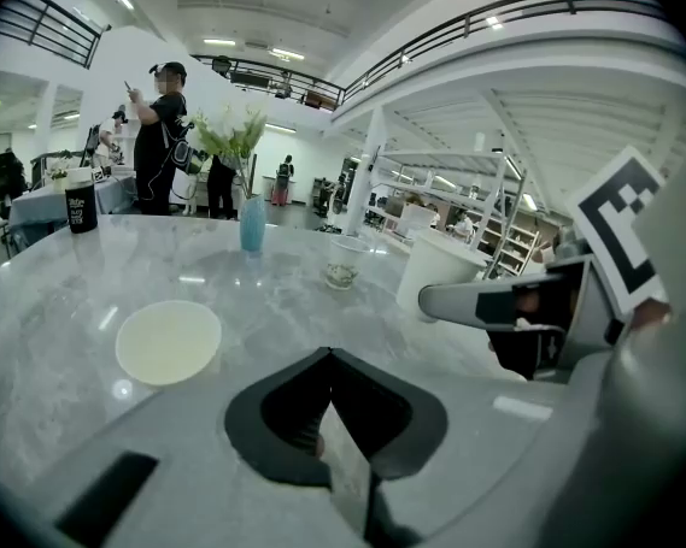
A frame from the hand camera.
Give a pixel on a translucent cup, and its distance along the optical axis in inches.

343,259, 12.1 inches

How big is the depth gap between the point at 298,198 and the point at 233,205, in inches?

92.3 inches

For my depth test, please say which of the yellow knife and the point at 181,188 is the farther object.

not in this picture

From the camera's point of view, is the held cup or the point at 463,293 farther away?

the held cup

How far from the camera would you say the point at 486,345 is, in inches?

11.8 inches

